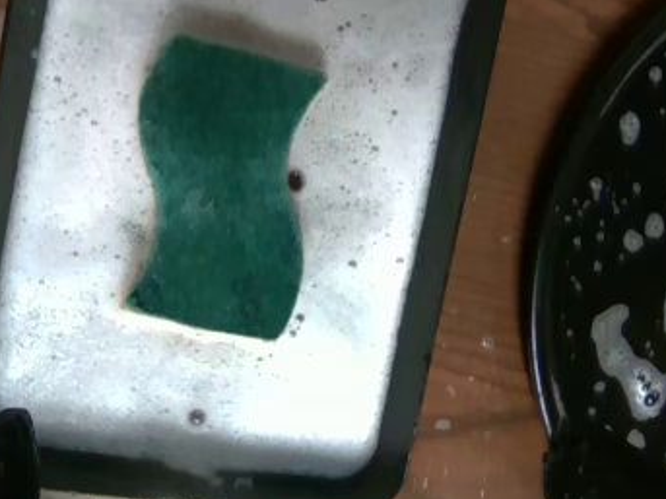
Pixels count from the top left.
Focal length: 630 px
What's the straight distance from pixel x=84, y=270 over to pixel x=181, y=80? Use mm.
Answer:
89
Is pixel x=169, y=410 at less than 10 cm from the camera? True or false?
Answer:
False
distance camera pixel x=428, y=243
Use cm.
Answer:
29.0
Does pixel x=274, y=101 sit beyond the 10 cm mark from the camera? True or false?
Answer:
True
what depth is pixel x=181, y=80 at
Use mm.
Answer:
253
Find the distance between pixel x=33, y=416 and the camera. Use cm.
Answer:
25.9
